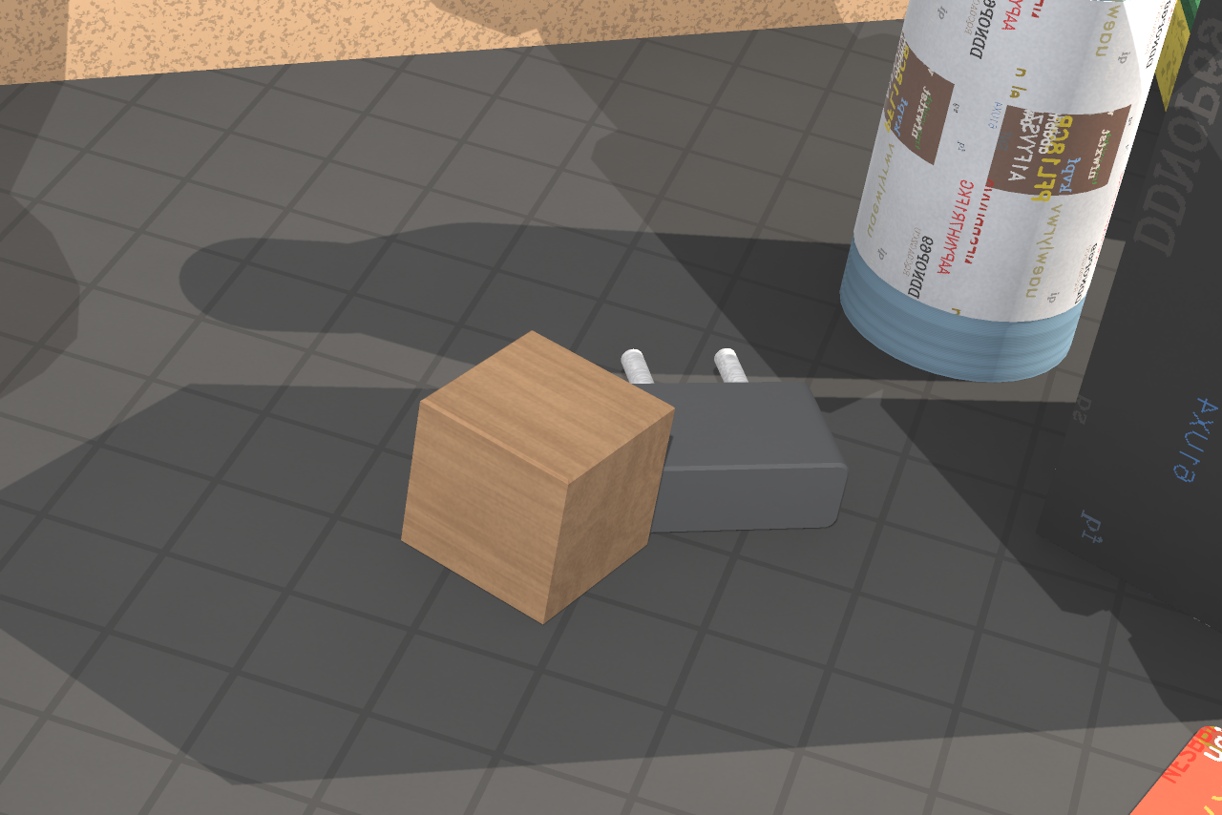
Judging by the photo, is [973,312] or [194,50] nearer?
[973,312]

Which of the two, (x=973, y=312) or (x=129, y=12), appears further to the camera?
(x=129, y=12)

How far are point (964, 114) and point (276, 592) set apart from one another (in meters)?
0.163

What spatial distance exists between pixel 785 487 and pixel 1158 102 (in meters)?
0.218

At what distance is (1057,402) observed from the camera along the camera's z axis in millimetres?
548

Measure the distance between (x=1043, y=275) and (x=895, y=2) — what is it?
15.8cm

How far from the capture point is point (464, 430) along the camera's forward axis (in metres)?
0.458

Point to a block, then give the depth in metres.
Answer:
(536, 474), 0.452 metres

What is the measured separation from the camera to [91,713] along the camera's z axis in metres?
0.432

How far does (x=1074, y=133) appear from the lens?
51.7cm

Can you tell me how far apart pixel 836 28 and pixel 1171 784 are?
268 millimetres

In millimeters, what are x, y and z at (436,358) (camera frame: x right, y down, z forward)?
(-34, -10, 527)

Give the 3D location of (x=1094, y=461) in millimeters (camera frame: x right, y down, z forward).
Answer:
(89, 10, 495)

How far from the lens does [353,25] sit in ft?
2.014

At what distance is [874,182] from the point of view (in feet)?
1.792

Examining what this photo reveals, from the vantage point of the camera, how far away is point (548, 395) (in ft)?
1.534

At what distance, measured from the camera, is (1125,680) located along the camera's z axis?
1.571 ft

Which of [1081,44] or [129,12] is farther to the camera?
[129,12]
